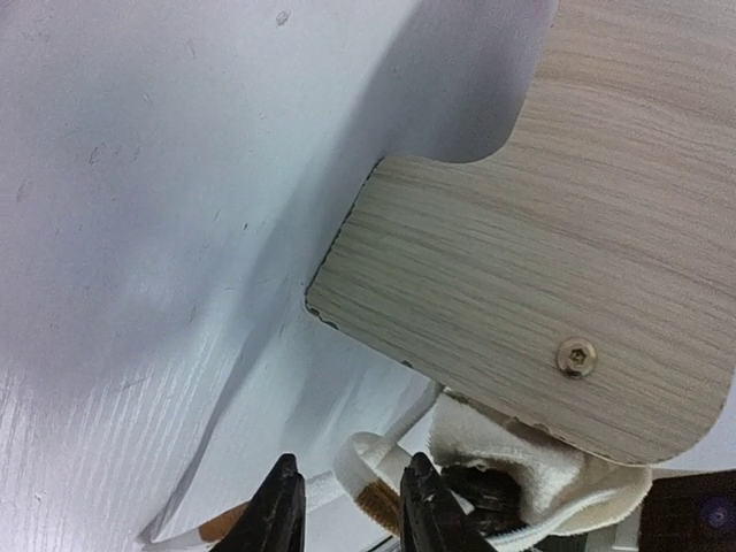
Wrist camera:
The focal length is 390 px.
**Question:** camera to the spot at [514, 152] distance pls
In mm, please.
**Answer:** Close to 134 millimetres.

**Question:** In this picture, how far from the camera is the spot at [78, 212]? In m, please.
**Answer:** The depth is 0.075 metres.

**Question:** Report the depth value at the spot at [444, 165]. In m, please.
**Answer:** Somewhere near 0.145 metres.

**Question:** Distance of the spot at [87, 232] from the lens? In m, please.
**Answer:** Around 0.079 metres.

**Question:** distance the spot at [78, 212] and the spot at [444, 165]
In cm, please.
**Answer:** Straight line: 12.4 centimetres.

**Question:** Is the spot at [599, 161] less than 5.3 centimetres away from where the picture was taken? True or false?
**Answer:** false

